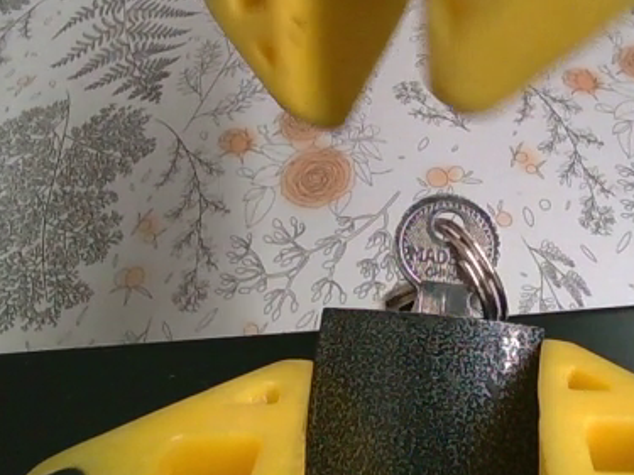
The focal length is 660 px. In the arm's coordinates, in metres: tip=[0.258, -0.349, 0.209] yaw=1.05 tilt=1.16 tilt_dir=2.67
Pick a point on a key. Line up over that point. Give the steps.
Key: at (445, 244)
Where the gripper would land: (417, 387)
Gap right in the image: about 0.005 m
Gap up in the image: about 0.020 m
Image right, in the arm's axes = (cos(yaw), sin(yaw)) = (cos(1.05), sin(1.05)) = (0.498, 0.867)
Image up, in the arm's axes = (-sin(yaw), cos(yaw)) = (-0.867, 0.498)
Move = gap right * image right + gap up * image up = 0.005 * (0.498, 0.867) + 0.020 * (-0.867, 0.498) = (-0.015, 0.014) m
Goal = tip + move = (0.258, -0.349) + (-0.015, 0.014) = (0.243, -0.335) m
Length of the move = sqrt((-0.015)^2 + 0.014^2) = 0.021 m
Lined up already (within 0.02 m)? 0.021 >= 0.02, so no
